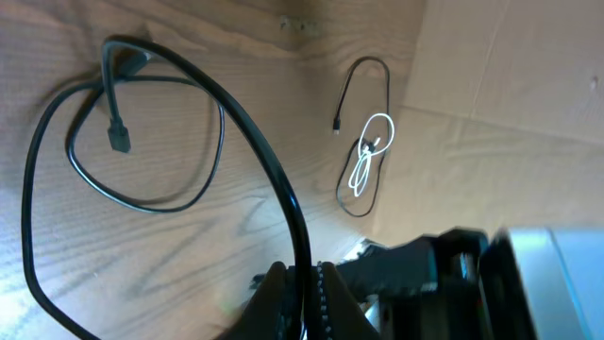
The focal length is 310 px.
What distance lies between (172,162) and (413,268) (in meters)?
0.232

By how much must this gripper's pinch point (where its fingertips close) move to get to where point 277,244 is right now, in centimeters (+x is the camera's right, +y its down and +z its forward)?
(-4.1, 8.3, 39.4)

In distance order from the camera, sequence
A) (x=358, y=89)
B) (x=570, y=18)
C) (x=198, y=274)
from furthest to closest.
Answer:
(x=570, y=18)
(x=358, y=89)
(x=198, y=274)

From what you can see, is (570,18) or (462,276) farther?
(570,18)

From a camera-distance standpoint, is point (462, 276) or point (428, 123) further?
point (428, 123)

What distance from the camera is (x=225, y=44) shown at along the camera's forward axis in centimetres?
29.0

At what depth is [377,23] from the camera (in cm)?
54.7

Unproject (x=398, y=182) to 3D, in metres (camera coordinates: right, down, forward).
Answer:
(0.264, 0.034, 0.856)

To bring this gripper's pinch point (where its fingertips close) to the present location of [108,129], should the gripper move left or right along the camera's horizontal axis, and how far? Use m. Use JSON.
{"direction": "left", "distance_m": 0.145}

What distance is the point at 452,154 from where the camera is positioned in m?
0.769

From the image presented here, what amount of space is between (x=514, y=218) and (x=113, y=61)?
0.833 metres

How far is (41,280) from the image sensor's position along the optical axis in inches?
8.64

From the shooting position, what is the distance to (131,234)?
26.9 centimetres

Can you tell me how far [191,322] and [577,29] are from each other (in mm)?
858

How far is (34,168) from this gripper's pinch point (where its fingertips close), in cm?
20.1

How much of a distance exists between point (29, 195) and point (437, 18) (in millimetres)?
827

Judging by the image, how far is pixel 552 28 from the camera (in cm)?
62.4

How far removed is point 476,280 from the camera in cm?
12.5

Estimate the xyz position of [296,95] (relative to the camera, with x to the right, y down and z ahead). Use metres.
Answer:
(-0.010, -0.100, 0.411)

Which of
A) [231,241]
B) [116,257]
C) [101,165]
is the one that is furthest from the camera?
[231,241]

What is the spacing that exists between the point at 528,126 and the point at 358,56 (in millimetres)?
445

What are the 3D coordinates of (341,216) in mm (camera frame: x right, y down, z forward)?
(83, 103, 684)

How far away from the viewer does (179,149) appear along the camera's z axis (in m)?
0.284

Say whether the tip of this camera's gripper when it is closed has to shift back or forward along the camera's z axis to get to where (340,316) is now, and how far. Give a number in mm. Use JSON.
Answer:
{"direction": "back", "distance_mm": 33}

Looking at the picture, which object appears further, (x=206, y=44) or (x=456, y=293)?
(x=206, y=44)

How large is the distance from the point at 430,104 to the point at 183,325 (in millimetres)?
715

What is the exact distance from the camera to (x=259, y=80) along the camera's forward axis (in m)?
0.342
